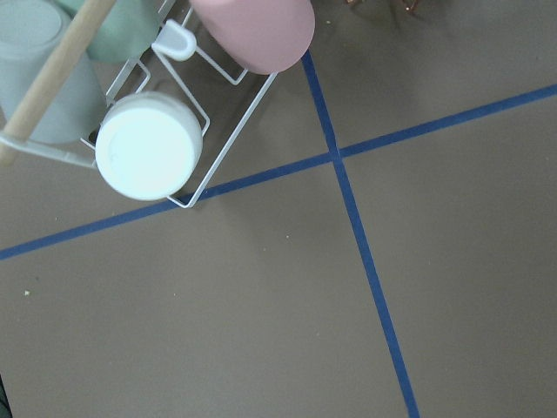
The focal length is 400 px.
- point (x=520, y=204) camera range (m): 0.38
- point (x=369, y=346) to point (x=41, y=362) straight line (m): 0.34
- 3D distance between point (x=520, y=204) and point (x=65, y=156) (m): 0.39
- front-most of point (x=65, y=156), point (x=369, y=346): point (x=65, y=156)
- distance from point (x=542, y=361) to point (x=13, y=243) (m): 0.54
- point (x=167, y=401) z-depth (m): 0.41
